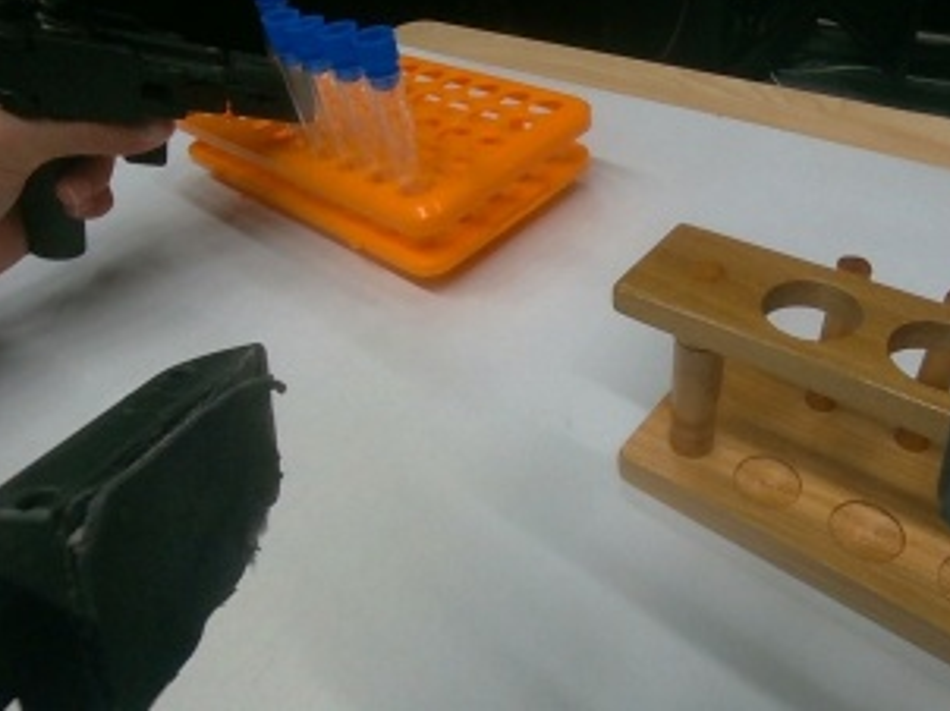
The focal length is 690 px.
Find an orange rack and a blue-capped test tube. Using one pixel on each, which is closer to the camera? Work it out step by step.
Orange rack: pixel (498, 127), depth ~ 33.8 cm
Blue-capped test tube: pixel (379, 45), depth ~ 25.1 cm
Depths: 25.1 < 33.8
Answer: blue-capped test tube
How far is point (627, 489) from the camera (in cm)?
23.1
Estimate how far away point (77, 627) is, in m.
0.06
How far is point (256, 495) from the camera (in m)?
0.08
